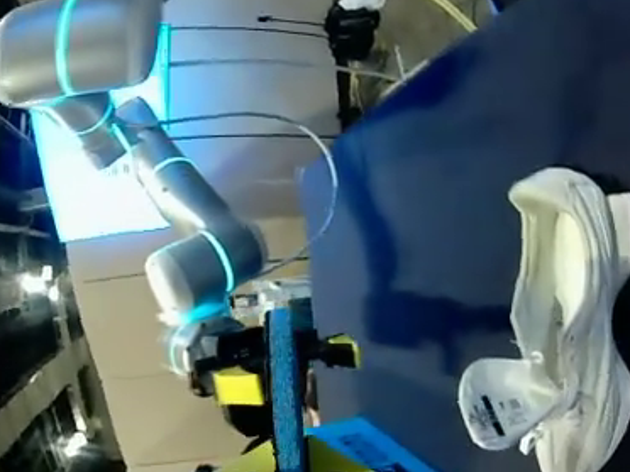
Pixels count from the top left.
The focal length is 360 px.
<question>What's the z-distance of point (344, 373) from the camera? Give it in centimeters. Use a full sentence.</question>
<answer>The camera is separated from point (344, 373) by 82.9 cm.</answer>
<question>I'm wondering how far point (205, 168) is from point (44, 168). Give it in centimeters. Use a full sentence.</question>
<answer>distance from point (44, 168) to point (205, 168) is roughly 97.1 cm</answer>
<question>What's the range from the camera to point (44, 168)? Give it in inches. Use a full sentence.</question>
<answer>Point (44, 168) sits 52.0 in from the camera.</answer>
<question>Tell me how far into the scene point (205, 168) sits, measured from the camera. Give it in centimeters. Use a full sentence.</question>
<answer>The distance from the camera to point (205, 168) is 208.5 cm.</answer>
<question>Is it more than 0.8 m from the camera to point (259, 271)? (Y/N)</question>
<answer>N</answer>
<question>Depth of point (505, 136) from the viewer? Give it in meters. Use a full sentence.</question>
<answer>The z-distance from the camera to point (505, 136) is 0.369 m.</answer>
